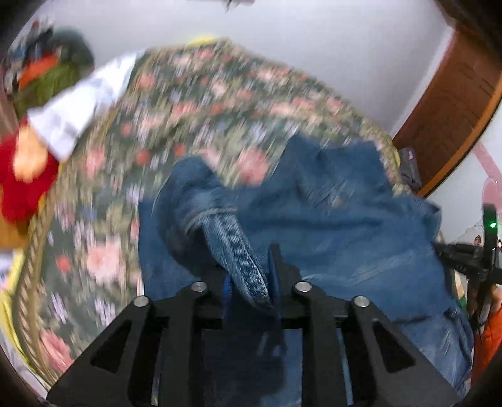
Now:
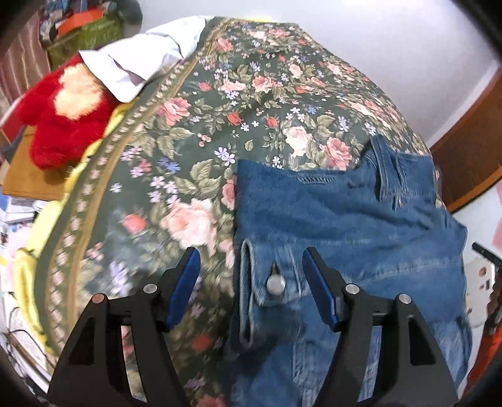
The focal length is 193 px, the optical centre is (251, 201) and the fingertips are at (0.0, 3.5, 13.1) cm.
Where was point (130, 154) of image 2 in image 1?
[60, 211]
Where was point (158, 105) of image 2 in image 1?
[83, 161]
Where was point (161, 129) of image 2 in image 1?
[83, 183]
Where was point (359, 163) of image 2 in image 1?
[273, 172]
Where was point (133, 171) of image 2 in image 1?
[62, 225]
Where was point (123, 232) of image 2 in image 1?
[58, 272]
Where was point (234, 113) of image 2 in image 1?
[145, 151]
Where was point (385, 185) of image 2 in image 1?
[310, 189]
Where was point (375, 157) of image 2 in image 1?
[293, 161]
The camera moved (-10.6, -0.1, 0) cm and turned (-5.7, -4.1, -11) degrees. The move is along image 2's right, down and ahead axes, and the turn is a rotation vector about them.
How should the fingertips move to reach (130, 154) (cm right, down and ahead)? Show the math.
Match in image 1: (60, 211)
Lens distortion: too large to triangulate
Depth ≈ 17.4 cm
Right of the camera ≈ -13.2 cm
Down from the camera ≈ -5.0 cm
Offset = (right, down, depth) - fingertips = (-13.2, -5.0, 17.4) - (0.0, 3.5, 13.1) = (-13.2, -8.5, 4.3) cm
Between the fingers? no
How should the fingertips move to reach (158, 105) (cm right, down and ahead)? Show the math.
Match in image 1: (83, 161)
Lens distortion: too large to triangulate
Depth ≈ 22.9 cm
Right of the camera ≈ -13.5 cm
Down from the camera ≈ -13.8 cm
Offset = (right, down, depth) - fingertips = (-13.5, -13.8, 22.9) - (0.0, 3.5, 13.1) = (-13.5, -17.3, 9.8) cm
Between the fingers? no
